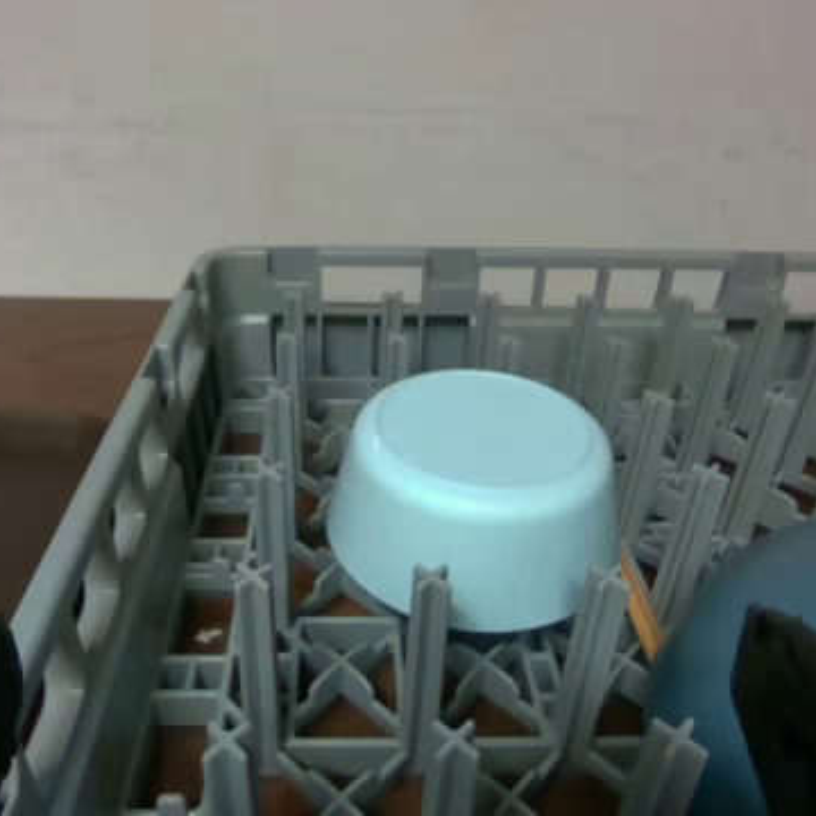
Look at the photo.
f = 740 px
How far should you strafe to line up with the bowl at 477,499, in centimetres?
3.7 cm to the right
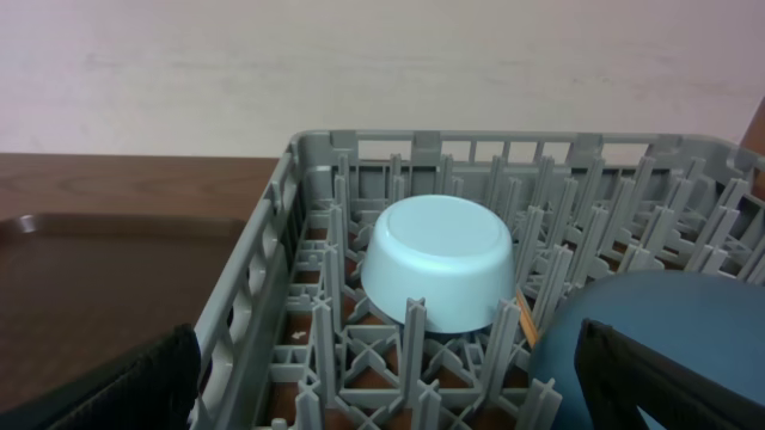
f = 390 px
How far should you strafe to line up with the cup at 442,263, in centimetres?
3.9 cm to the right
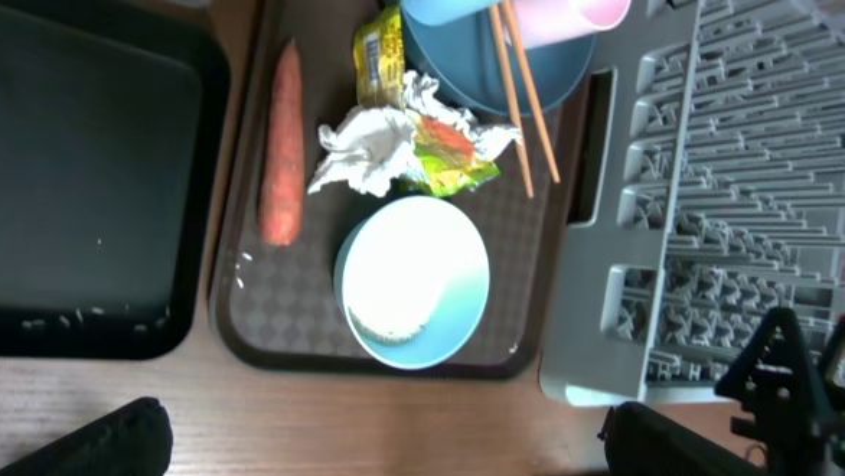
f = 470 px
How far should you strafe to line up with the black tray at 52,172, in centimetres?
18.5 cm to the left
